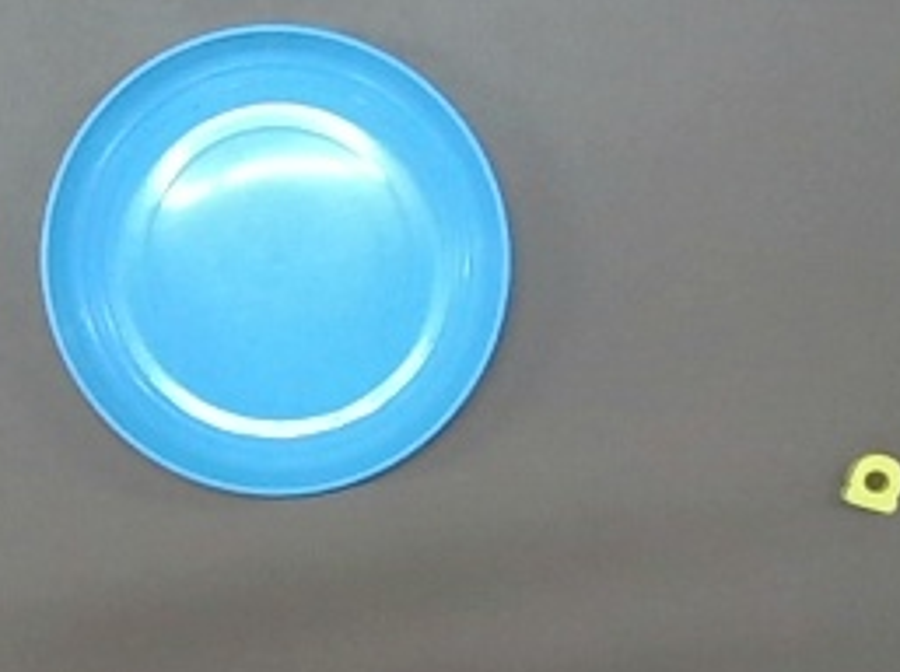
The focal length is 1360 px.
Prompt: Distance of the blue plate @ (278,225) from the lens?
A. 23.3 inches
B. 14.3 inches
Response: A.

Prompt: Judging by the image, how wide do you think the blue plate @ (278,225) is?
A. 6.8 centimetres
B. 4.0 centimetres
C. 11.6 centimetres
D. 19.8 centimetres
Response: D.

